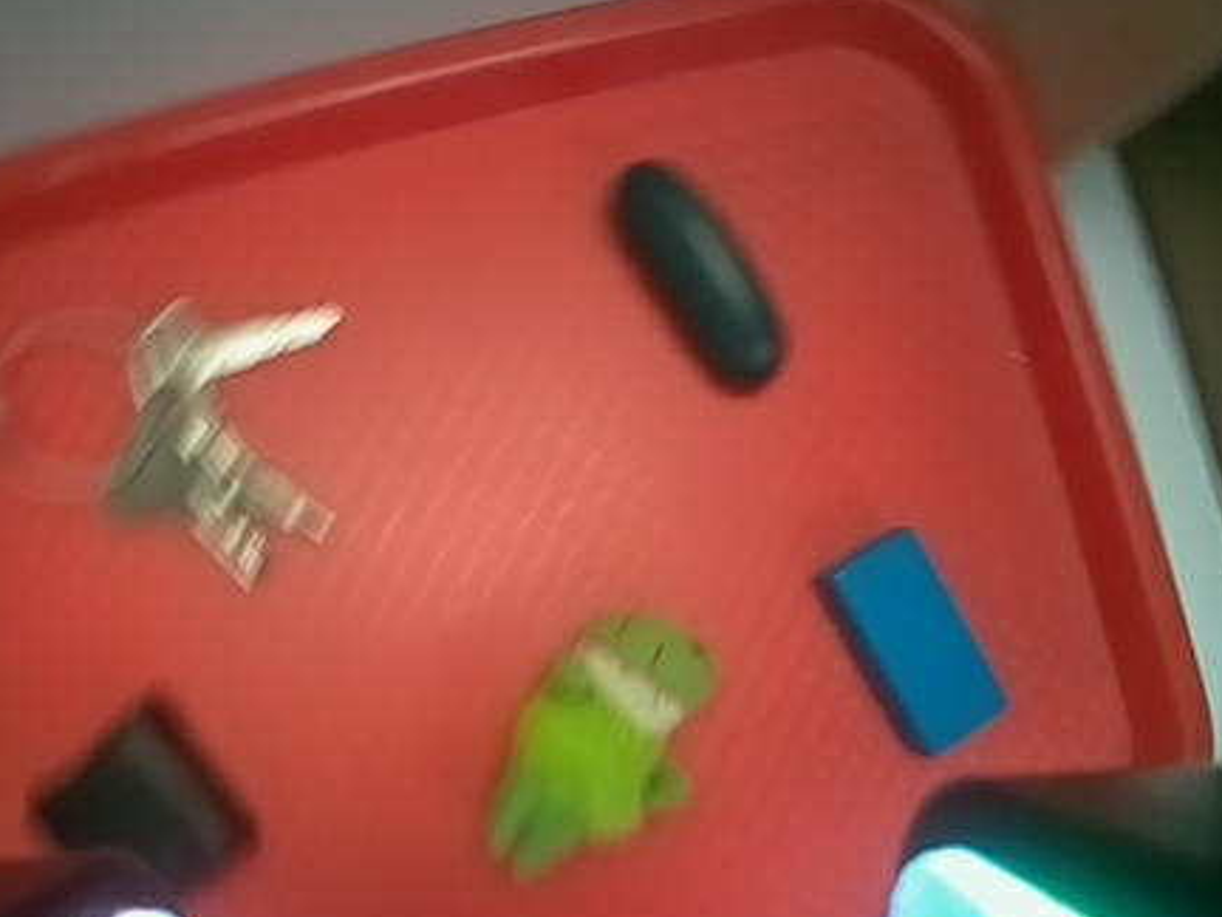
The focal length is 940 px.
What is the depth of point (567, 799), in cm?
23.4
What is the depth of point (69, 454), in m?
0.25
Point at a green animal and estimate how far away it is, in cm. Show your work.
Pixel: (592, 771)
Endpoints: (577, 850), (646, 617)
Span in the image = sqrt((646 - 577)^2 + (850 - 617)^2) = 243 px
Real span: about 6.2 cm
Depth = focal length * real span / span in the image = 940 * 6.2 / 243 = 24.0 cm
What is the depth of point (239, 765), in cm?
25.4
